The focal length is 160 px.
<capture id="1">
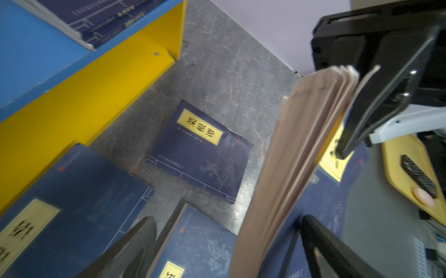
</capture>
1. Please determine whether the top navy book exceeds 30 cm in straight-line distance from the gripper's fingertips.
no
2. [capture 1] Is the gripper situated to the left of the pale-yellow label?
no
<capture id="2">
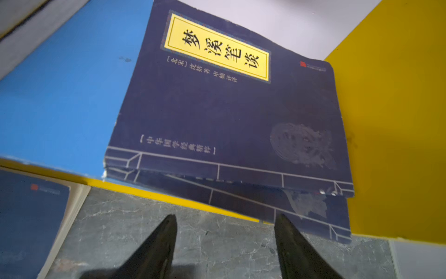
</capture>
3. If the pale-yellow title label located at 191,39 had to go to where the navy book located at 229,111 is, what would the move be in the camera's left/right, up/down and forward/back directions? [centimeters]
right by 3.2 cm, down by 5.8 cm, back by 1.1 cm
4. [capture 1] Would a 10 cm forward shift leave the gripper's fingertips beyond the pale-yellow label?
no
